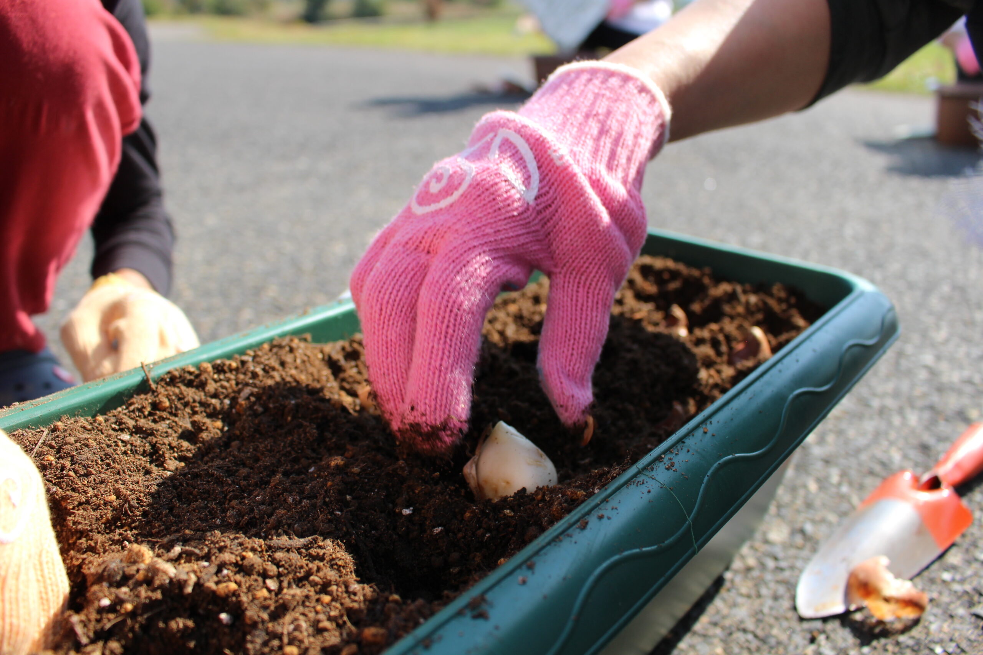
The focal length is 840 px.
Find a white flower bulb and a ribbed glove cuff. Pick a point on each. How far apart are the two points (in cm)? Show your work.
White flower bulb: at (507, 464), depth ~ 39.0 cm
Ribbed glove cuff: at (603, 116), depth ~ 42.5 cm
Gap across the image ~ 17.9 cm
Depth gap = 42.5 - 39.0 = 3.5 cm
Distance = sqrt(gap across the image**2 + depth gap**2) = sqrt(17.9**2 + 3.5**2) = 18.2 cm
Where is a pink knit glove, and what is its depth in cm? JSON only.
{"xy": [507, 236], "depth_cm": 40.7}
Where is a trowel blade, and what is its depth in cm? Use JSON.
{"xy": [882, 534], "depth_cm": 50.0}
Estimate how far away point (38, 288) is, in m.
0.56
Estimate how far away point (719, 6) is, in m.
0.47
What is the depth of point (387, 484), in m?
0.39
